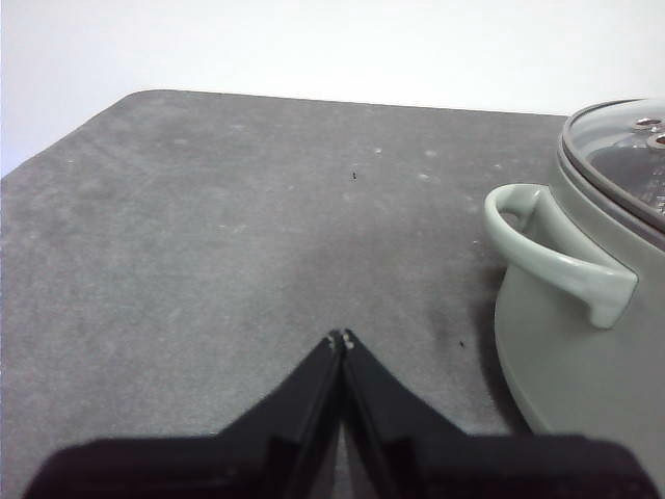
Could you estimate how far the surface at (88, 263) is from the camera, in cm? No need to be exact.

About 35 cm from the camera.

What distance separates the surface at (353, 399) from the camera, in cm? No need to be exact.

Close to 10 cm.

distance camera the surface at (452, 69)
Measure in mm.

Somewhere near 718 mm.

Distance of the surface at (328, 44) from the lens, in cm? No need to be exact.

70 cm or so.

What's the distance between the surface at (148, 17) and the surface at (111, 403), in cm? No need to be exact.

My estimate is 62 cm.

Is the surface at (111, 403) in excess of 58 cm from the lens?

no

